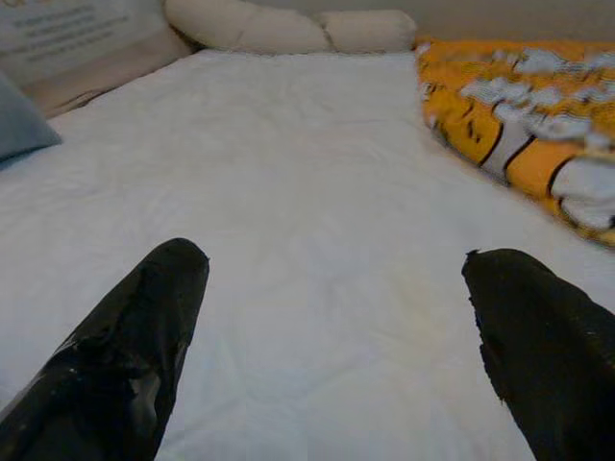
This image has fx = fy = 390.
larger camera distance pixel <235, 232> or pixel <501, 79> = Pixel <501, 79>.
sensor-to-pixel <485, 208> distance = 17.7 in.
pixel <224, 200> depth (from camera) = 19.2 in.
